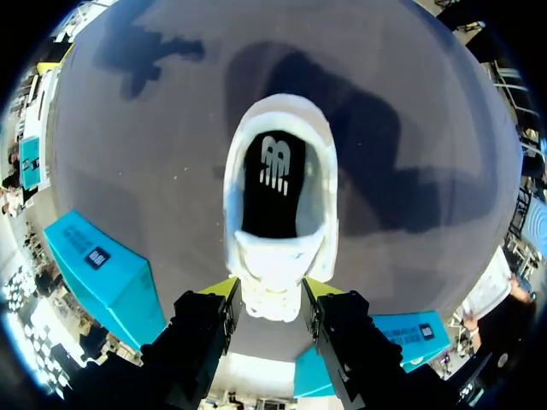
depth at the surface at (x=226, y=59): 6.2 in
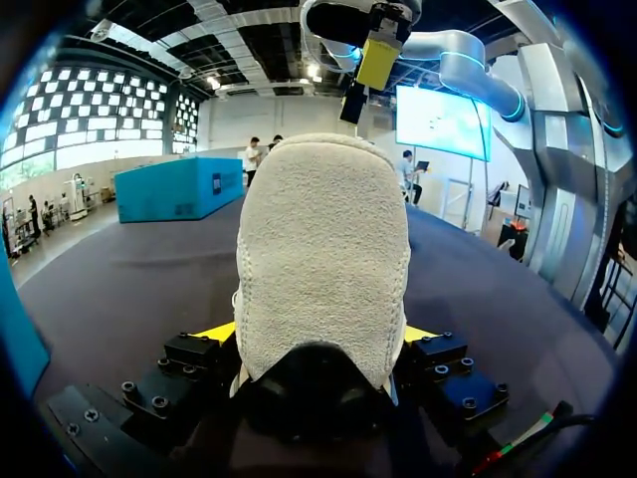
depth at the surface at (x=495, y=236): 80.9 in
